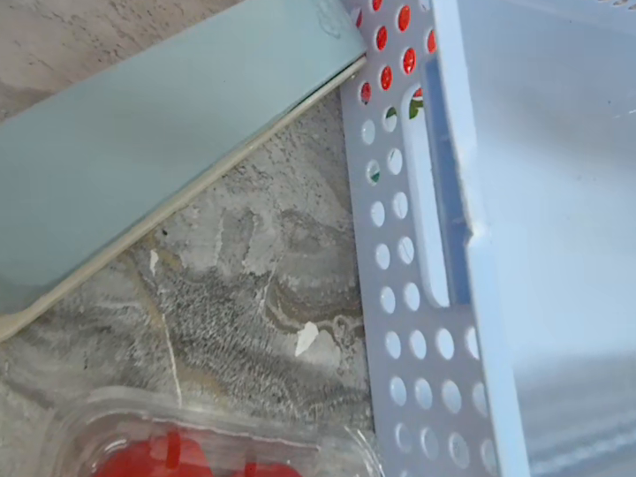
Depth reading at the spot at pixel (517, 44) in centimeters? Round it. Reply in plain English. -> Around 30 centimeters.
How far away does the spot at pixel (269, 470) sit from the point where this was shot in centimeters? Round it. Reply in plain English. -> Maybe 18 centimeters.
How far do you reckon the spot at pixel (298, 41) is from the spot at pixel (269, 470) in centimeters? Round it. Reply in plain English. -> Roughly 12 centimeters.
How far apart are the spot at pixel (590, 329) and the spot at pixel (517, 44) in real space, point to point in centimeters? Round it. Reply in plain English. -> Roughly 14 centimeters.
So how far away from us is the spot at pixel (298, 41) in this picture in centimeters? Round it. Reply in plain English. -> The depth is 18 centimeters.
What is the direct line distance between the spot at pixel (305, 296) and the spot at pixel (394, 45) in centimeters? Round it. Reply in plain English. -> Roughly 9 centimeters.
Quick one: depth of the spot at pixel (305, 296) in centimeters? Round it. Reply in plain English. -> It's roughly 23 centimeters from the lens.
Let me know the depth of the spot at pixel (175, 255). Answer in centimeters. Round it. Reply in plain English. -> The depth is 20 centimeters.
